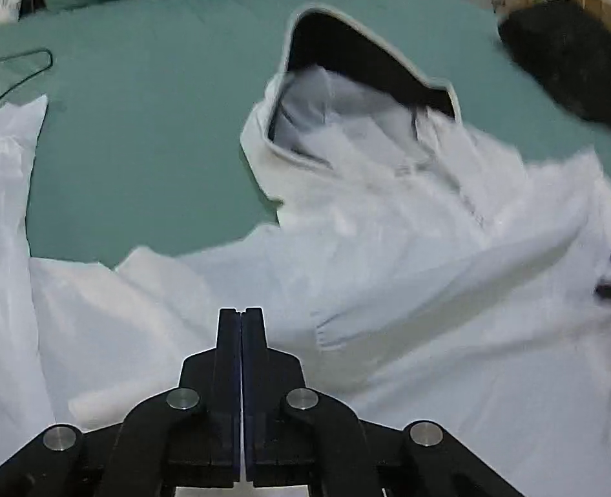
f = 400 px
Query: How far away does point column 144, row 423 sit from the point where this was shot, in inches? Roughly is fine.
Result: 3 inches
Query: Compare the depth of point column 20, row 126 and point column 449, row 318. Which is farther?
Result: point column 20, row 126
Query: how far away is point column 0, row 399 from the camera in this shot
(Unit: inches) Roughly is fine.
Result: 6 inches
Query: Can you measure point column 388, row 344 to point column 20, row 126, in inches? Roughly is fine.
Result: 16 inches
